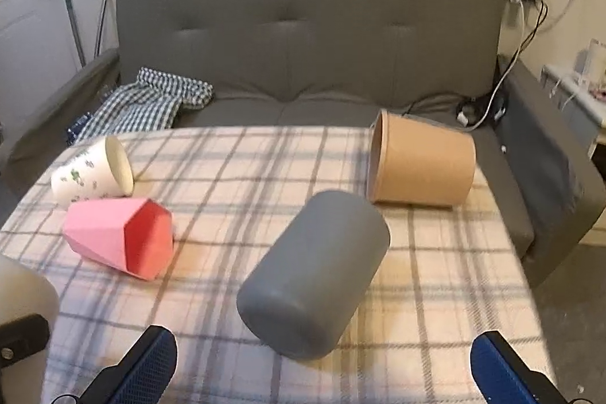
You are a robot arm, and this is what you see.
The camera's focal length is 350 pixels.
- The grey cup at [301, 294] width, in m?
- 0.065 m
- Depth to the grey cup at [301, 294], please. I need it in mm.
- 195 mm
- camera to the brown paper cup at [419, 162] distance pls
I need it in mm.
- 290 mm
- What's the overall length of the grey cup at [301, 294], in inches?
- 4.6 in
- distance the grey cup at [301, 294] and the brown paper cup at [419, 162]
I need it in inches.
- 6.4 in
